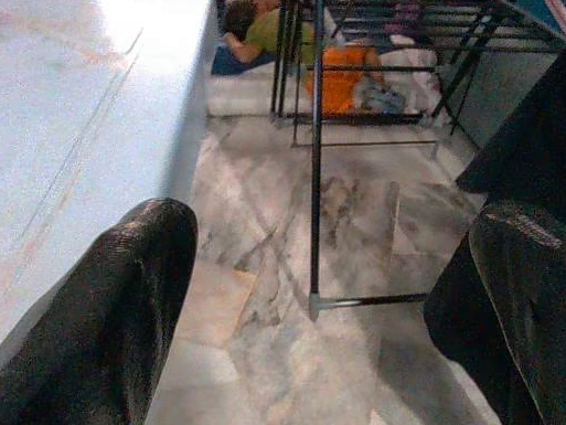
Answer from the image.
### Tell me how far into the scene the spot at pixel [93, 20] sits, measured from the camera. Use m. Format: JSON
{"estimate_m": 0.300}

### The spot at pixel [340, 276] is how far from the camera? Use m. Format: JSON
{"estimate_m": 1.076}

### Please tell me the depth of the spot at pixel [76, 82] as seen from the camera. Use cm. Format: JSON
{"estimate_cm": 23.0}

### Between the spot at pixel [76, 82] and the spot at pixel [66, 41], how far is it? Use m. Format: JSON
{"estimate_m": 0.058}

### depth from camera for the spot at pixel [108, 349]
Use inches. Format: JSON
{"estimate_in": 2.5}

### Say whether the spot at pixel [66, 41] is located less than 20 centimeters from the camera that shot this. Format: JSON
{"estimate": false}

